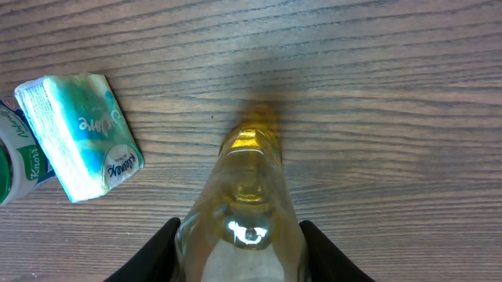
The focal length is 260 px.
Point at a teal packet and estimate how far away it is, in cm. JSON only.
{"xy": [68, 104], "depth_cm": 14.4}
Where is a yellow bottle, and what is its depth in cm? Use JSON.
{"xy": [239, 240], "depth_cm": 6.8}
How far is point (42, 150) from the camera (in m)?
0.16
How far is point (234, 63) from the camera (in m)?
0.18
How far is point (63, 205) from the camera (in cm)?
21.7
